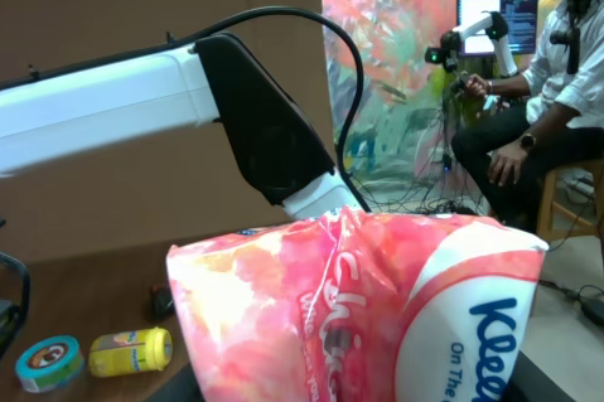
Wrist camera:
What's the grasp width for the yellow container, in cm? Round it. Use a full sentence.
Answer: The width of the yellow container is 5 centimetres.
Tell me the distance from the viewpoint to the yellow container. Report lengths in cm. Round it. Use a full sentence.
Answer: The photo places the yellow container at a depth of 54 centimetres.
